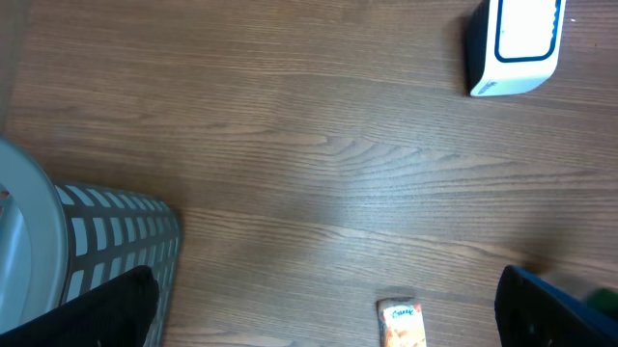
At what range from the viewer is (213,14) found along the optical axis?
0.464 metres

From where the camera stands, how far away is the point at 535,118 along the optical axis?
44.0 centimetres

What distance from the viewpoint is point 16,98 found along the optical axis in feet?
1.516

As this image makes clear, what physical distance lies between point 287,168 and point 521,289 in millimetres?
376

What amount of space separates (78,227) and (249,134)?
26.2 centimetres

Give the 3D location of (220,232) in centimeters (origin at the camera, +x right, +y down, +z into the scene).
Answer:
(-12.5, 8.2, 44.0)

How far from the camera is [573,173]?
0.433 m

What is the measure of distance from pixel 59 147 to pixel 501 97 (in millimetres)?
644

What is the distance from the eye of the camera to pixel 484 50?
1.282 feet

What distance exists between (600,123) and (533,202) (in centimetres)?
14.8

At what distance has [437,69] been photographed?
0.449 meters

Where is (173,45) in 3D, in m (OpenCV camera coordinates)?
(-0.203, -0.191, 0.462)

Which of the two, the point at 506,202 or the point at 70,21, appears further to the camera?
the point at 70,21

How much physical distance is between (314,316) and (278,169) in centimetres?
20.9

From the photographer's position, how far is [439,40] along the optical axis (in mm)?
452

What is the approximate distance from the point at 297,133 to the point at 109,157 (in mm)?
276

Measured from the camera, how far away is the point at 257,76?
1.492 ft

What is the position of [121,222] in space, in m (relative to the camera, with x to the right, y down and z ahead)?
(-0.164, 0.042, 0.270)

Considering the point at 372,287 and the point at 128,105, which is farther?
the point at 128,105

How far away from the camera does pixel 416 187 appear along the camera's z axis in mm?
437
